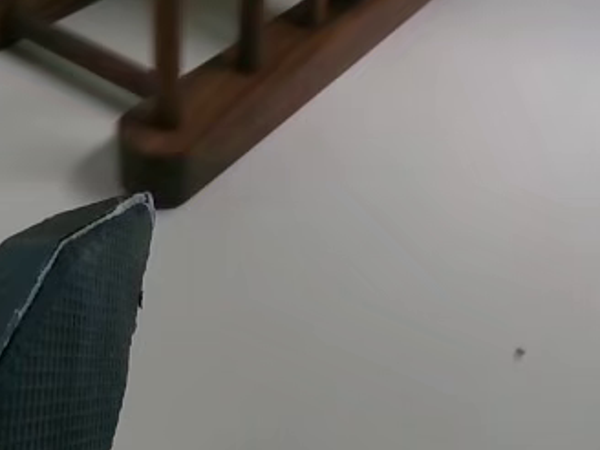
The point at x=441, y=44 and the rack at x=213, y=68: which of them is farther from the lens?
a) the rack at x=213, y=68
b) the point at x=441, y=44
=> b) the point at x=441, y=44
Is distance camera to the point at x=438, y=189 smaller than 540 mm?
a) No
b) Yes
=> b) Yes
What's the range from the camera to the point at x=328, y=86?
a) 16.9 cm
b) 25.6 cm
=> b) 25.6 cm
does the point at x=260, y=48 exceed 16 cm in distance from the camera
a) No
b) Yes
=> b) Yes
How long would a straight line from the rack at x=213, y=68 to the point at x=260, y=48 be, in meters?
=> 0.016 m
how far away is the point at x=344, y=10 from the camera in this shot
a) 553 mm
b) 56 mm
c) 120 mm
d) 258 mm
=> d) 258 mm
